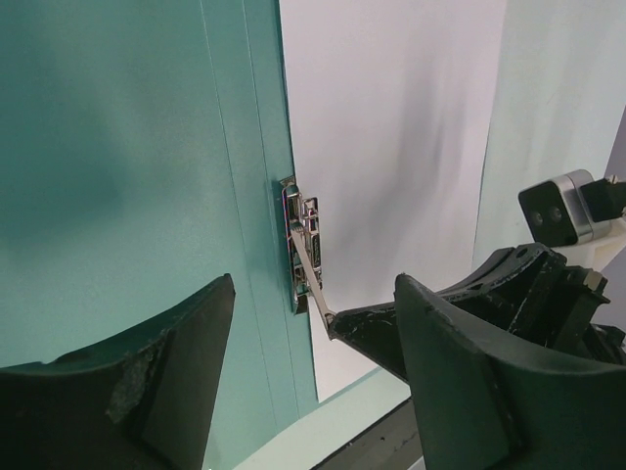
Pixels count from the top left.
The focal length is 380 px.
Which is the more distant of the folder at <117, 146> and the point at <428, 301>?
The folder at <117, 146>.
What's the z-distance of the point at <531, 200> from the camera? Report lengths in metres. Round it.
It's roughly 0.24 metres from the lens.
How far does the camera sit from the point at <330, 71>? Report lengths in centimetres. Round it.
Close to 22 centimetres.
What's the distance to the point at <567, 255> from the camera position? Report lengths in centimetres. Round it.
The depth is 22 centimetres.
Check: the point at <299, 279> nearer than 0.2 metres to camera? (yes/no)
No
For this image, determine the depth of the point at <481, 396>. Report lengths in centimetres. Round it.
7 centimetres.
